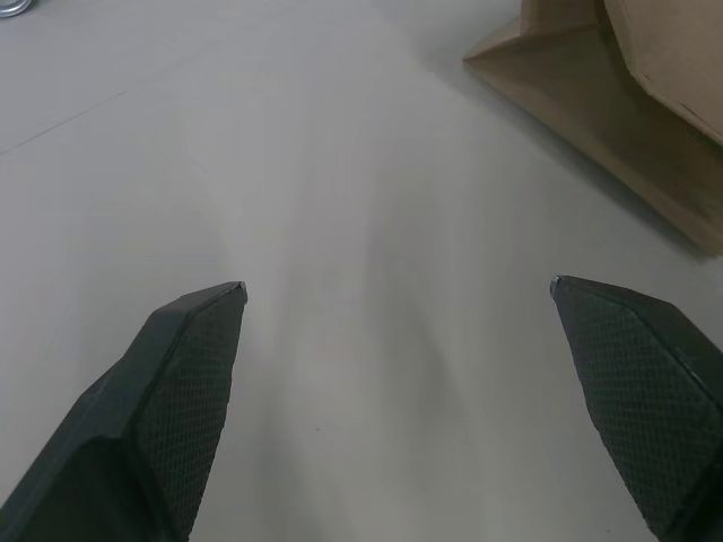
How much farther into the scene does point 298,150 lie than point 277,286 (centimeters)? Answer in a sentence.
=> Depth difference is 3.1 cm.
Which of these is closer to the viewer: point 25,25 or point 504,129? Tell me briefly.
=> Should be point 504,129.
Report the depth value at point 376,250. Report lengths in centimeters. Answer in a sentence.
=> That's 16.3 cm.
